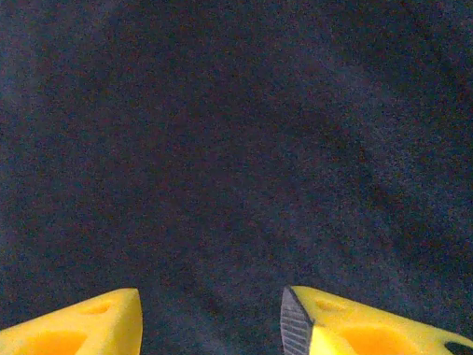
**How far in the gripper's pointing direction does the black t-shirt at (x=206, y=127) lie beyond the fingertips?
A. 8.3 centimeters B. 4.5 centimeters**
A.

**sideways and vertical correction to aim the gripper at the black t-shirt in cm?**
0.1 centimeters to the left / 1.8 centimeters up

